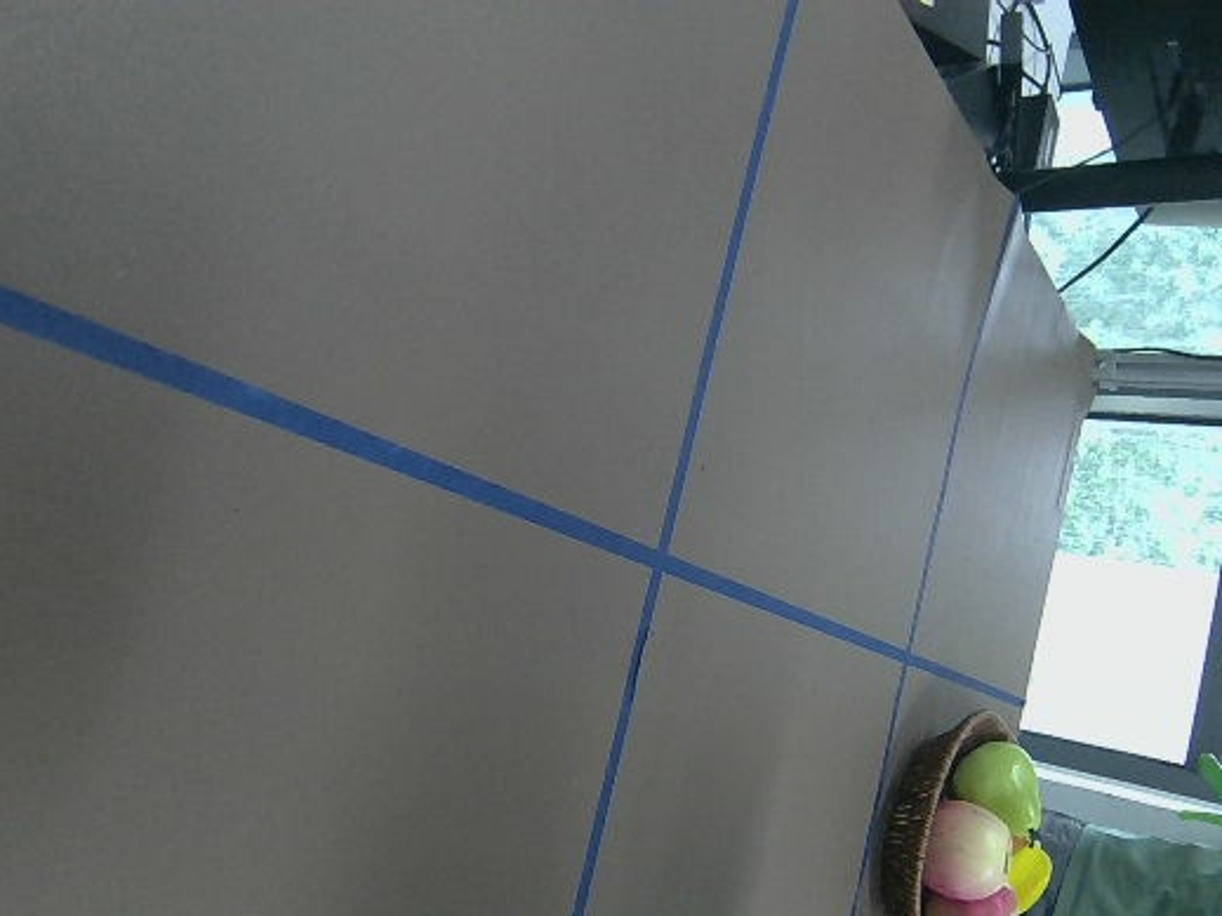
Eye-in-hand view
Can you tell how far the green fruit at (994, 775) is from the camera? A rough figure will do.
96 cm or so.
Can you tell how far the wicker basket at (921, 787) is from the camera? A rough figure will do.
91 cm or so.
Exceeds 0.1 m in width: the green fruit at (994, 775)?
no
